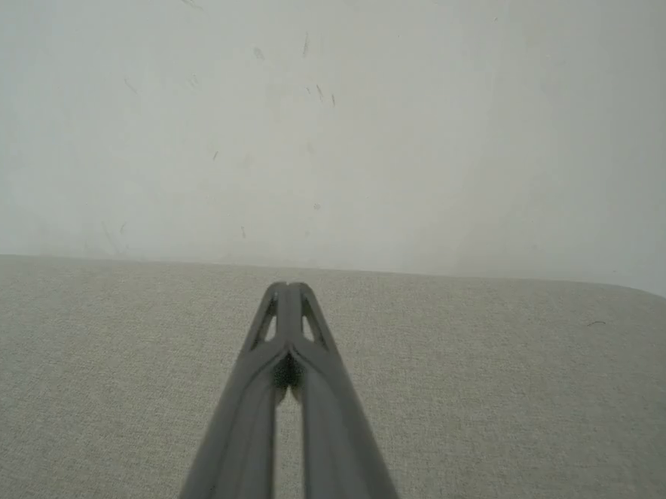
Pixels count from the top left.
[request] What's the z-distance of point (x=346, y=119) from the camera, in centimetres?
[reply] About 50.3 centimetres
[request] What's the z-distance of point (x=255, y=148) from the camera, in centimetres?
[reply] About 53.5 centimetres
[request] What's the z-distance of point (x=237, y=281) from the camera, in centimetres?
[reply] About 44.0 centimetres
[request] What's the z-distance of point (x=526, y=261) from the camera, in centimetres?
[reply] About 57.8 centimetres
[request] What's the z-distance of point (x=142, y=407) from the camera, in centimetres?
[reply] About 25.5 centimetres
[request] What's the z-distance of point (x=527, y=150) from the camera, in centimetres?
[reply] About 50.2 centimetres
